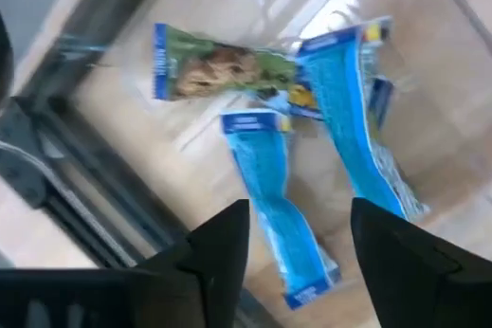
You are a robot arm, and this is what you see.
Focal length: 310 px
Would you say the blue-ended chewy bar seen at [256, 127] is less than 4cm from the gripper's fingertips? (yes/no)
No.

